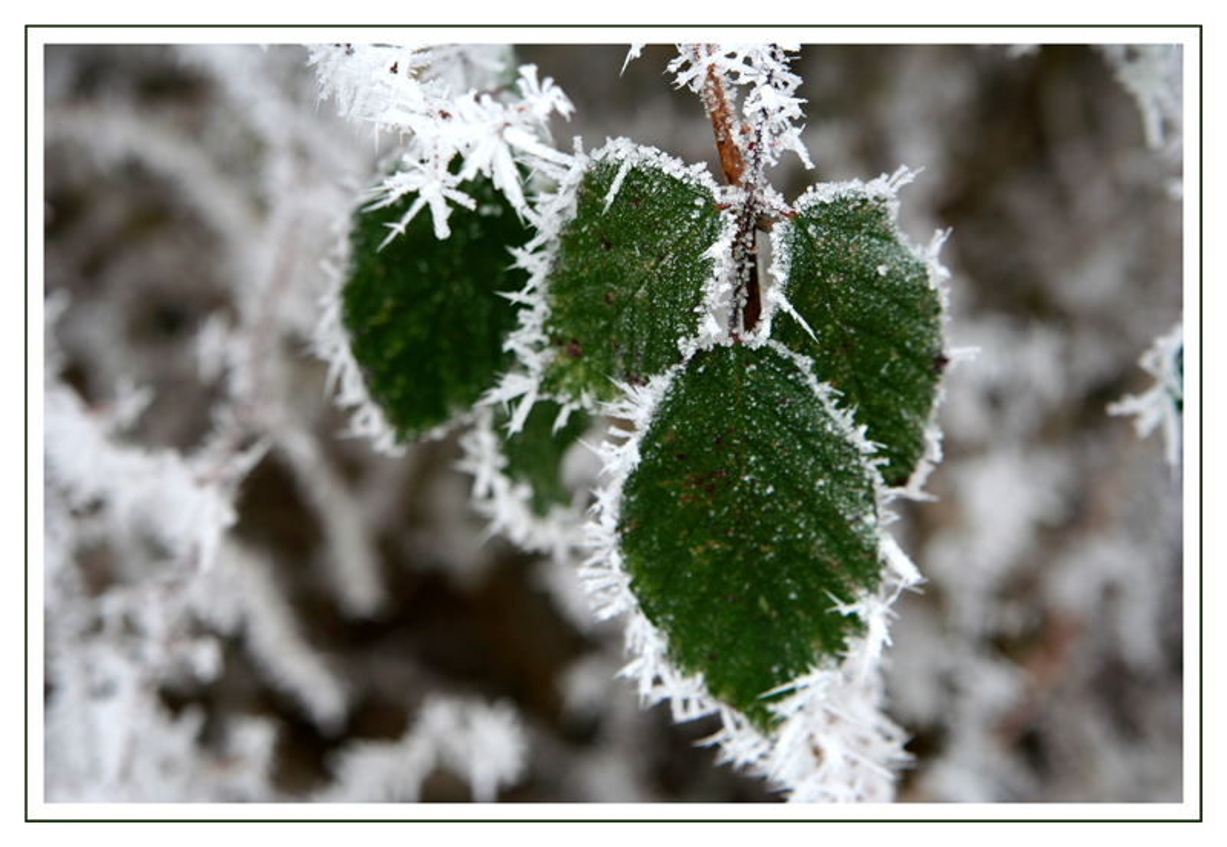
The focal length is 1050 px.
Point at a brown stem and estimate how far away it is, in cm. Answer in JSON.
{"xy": [736, 180], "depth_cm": 15.0}
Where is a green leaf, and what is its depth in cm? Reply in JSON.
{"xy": [750, 524], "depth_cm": 14.7}
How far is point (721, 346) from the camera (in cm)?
14.9
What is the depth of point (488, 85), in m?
0.18
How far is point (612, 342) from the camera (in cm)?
14.8
